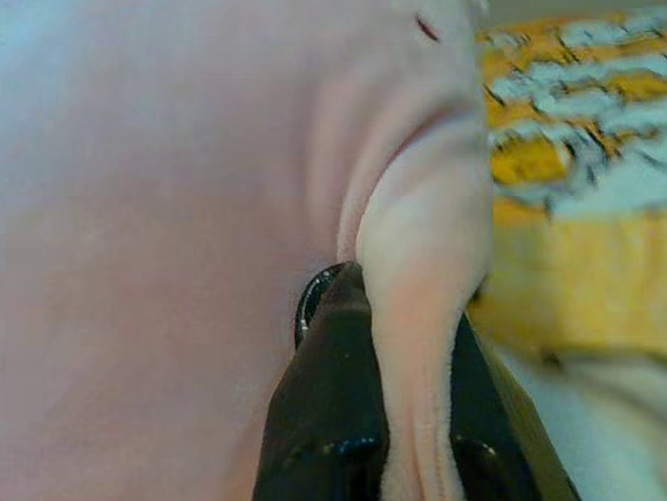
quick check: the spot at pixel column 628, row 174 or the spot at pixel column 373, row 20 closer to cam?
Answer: The spot at pixel column 373, row 20.
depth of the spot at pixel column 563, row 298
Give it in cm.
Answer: Roughly 31.1 centimetres.
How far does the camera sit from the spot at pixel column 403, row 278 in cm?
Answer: Roughly 7.2 centimetres.
